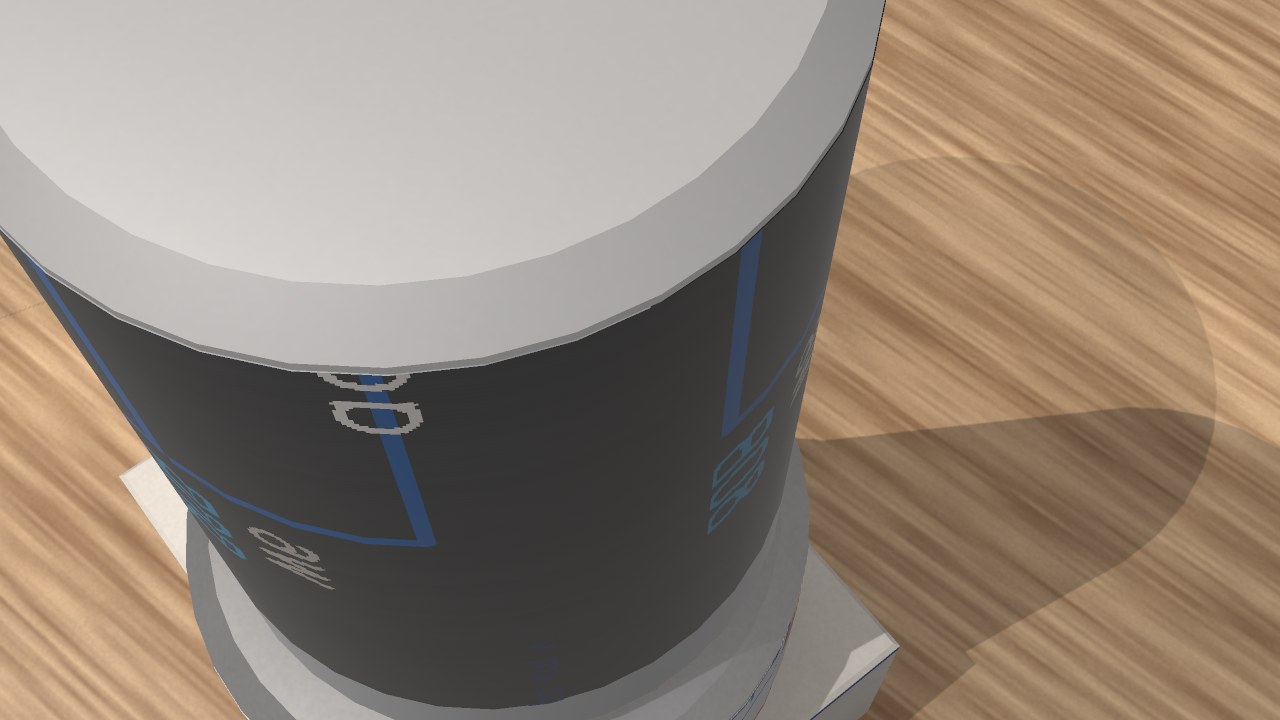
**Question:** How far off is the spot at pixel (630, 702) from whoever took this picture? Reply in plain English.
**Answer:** It's roughly 19.9 centimetres from the lens.

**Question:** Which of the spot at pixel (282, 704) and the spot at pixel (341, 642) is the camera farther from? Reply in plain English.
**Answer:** It's the spot at pixel (282, 704).

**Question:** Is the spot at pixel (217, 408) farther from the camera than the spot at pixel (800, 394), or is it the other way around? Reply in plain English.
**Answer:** The spot at pixel (800, 394) is deeper.

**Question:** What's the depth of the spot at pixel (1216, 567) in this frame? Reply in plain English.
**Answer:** It's about 30.4 centimetres away.

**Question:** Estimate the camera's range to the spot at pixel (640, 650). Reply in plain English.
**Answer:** Somewhere near 18.1 centimetres.

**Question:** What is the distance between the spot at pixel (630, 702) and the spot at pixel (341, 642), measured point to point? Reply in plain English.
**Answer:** About 4.3 centimetres.

